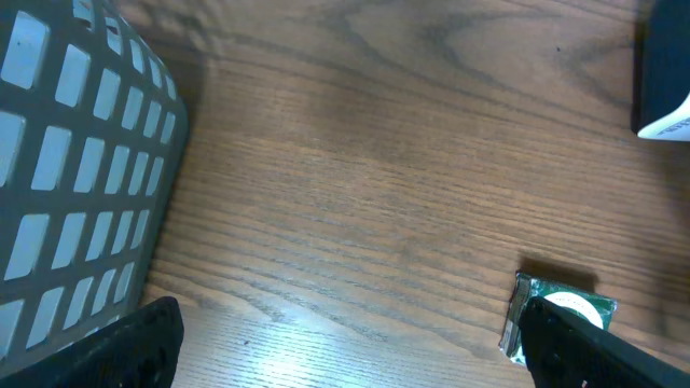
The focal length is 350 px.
Pixel [387, 271] closer than 50 centimetres to the lens? True or false?
true

Tell me whether pixel [240, 84] is closer to the camera than pixel [122, 344]. True or false?
false

Tell me how far into the scene pixel [628, 121] sits, measured from the camera. (in centimetres) Round it. Just the number.
28

Length of the straight line joining pixel [122, 344] and pixel [387, 271]? (in centimetres) Round it. Just the number.
22

How far does pixel [585, 135] lie from the point of view of this shot? (in centimetres) Round it. Just the number.
28

Pixel [202, 210] — depth? (in centimetres) Round it. Just the number.
28

Estimate how far from the lens pixel [634, 57] is. (in centimetres) Round it. Just the number.
29

